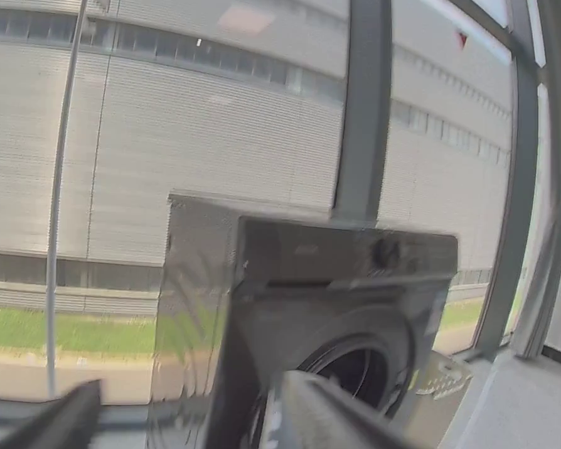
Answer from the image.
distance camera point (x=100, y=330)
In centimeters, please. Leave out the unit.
91.6
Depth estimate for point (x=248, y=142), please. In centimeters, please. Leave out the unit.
106.5
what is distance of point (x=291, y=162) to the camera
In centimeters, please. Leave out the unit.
115.7
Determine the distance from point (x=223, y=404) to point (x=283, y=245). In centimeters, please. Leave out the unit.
27.8
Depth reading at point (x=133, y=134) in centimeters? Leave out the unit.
87.3
